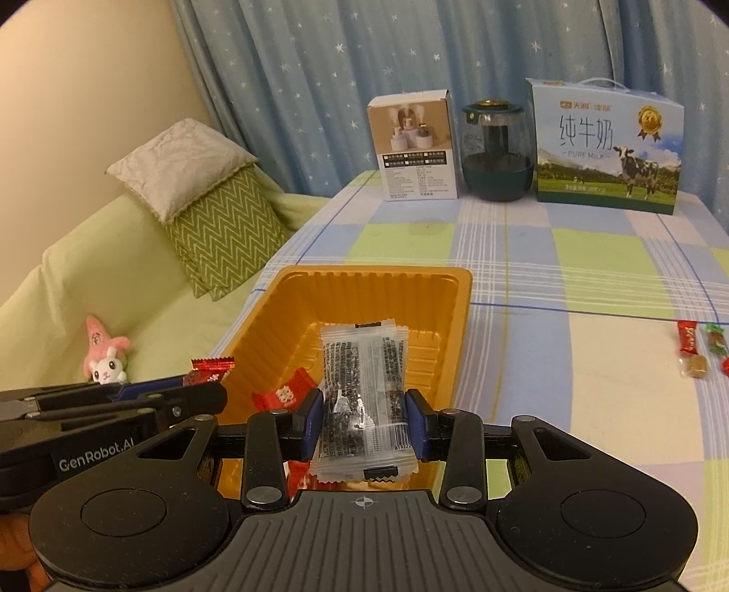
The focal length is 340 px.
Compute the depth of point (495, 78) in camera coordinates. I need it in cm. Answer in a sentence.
The camera sees point (495, 78) at a depth of 62.1 cm.
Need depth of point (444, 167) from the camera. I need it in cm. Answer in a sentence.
Relative to the camera, point (444, 167) sits at a depth of 52.8 cm.
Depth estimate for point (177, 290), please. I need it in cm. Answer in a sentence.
The estimated depth of point (177, 290) from the camera is 119.6 cm.
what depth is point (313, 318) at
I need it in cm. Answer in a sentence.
Looking through the camera, point (313, 318) is about 40.2 cm away.
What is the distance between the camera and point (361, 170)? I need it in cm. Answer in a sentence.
The camera sees point (361, 170) at a depth of 108.8 cm.
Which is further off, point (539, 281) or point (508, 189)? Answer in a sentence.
Between point (539, 281) and point (508, 189), the greater distance from the camera belongs to point (508, 189).
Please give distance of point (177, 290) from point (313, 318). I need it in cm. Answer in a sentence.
From point (177, 290) to point (313, 318) it is 104.2 cm.
